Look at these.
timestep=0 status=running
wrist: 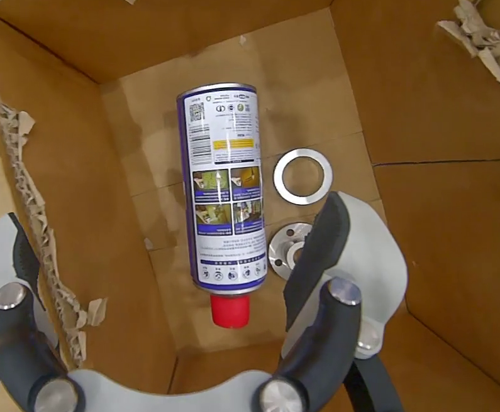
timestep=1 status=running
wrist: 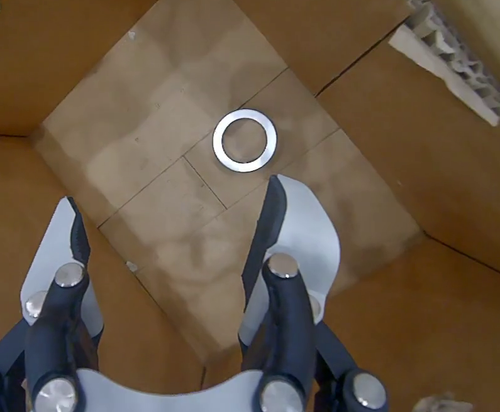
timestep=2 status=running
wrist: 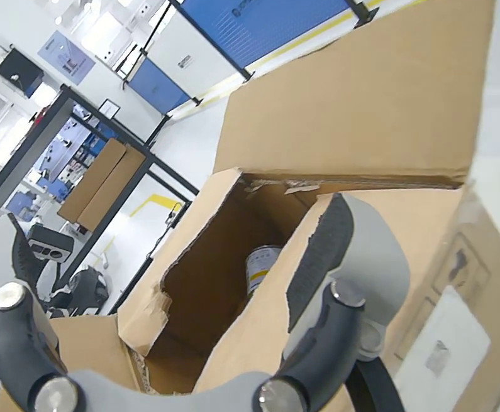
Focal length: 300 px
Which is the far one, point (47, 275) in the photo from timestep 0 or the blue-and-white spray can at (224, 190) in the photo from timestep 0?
the blue-and-white spray can at (224, 190) in the photo from timestep 0
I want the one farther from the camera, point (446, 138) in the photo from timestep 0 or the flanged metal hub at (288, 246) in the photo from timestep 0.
the flanged metal hub at (288, 246) in the photo from timestep 0
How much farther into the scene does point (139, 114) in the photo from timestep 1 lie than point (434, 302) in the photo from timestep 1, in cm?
5.3 centimeters
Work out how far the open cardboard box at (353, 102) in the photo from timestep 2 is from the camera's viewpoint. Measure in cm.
23.5 centimeters
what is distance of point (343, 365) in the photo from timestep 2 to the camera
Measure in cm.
7.1 centimeters
